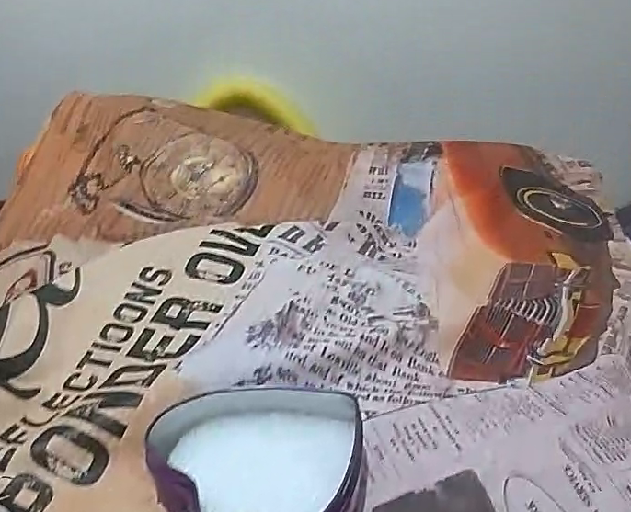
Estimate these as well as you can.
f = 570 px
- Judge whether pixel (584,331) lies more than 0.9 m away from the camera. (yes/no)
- no
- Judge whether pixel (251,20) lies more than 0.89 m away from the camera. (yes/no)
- yes
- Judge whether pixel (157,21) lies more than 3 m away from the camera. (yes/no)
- no
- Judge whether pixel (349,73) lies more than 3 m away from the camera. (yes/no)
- no
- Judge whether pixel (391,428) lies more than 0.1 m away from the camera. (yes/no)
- yes
